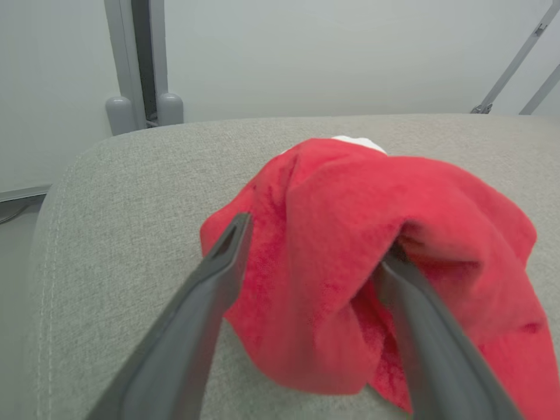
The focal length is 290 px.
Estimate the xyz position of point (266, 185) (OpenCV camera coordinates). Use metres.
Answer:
(-0.006, -0.011, 0.127)

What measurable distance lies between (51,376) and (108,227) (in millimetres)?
85

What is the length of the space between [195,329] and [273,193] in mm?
68

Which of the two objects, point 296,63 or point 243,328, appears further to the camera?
point 296,63

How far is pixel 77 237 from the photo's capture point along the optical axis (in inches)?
7.43

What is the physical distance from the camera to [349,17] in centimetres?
53.7

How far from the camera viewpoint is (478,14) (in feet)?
2.160

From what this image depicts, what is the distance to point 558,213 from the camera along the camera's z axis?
0.273 metres

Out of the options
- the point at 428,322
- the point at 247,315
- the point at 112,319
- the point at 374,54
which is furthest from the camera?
the point at 374,54

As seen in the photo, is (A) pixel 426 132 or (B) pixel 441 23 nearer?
(A) pixel 426 132

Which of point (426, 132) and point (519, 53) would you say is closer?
point (426, 132)

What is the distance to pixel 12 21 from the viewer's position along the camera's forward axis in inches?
14.15

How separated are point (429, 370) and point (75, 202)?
234 mm

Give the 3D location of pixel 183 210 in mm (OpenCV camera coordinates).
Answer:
(-66, 0, 202)

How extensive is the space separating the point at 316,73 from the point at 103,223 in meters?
0.547

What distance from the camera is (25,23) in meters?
0.367

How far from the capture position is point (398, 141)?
32.4 cm

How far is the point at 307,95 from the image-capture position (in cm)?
64.5

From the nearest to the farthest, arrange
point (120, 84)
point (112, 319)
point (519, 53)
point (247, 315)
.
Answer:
1. point (247, 315)
2. point (112, 319)
3. point (120, 84)
4. point (519, 53)

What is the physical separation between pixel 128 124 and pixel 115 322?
0.463 meters

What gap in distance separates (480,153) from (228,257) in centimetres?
38.6

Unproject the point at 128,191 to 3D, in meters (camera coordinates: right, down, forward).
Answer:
(-0.108, -0.014, 0.213)

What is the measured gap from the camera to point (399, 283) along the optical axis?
74 mm
